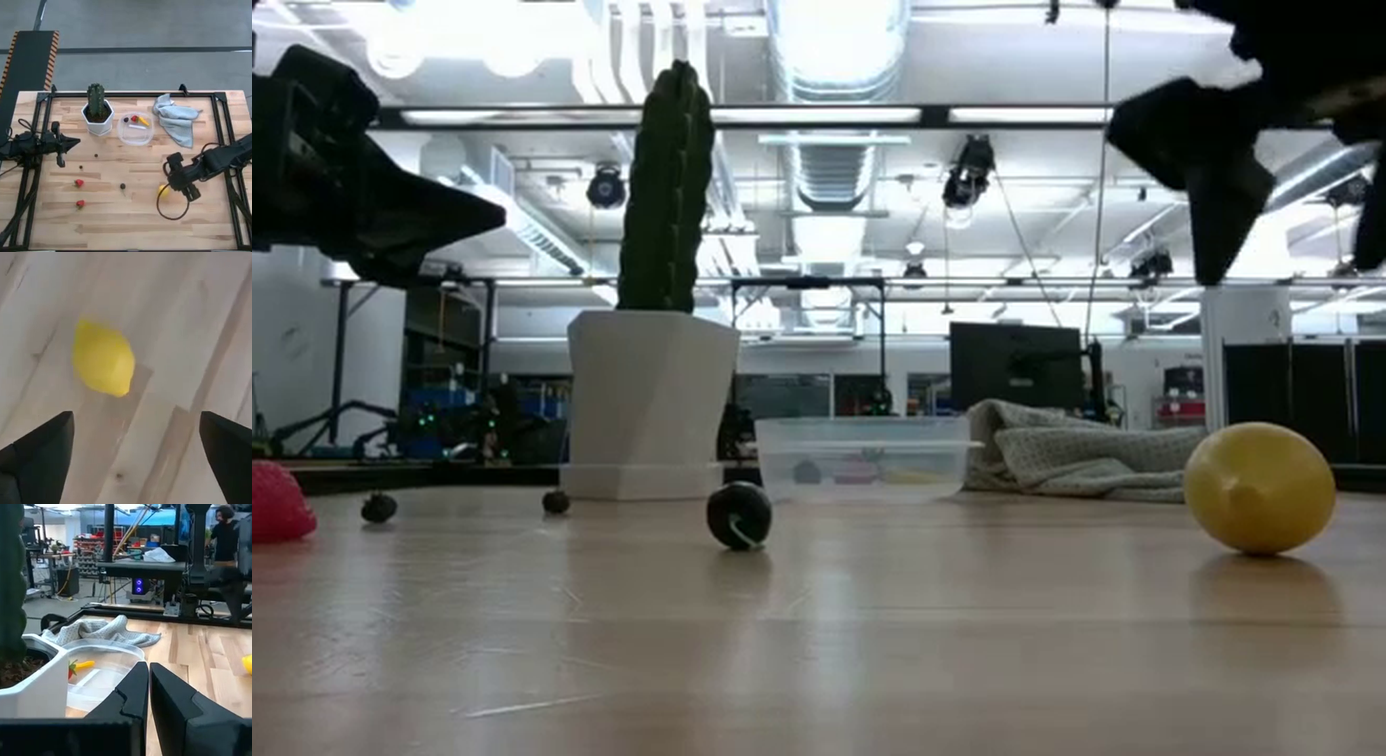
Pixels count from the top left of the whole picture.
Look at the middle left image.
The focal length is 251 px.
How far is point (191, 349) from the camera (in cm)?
21.6
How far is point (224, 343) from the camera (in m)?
0.221
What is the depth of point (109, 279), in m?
0.207
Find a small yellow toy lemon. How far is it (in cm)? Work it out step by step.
Pixel: (103, 357)
Edges: (72, 349), (134, 367)
Size in pixels = √((134 − 72)² + (367 − 349)²) = 65 px
Actual size ≈ 4.6 cm
Depth = focal length × actual size / size in pixels = 251 × 4.6 / 65 = 17.8 cm
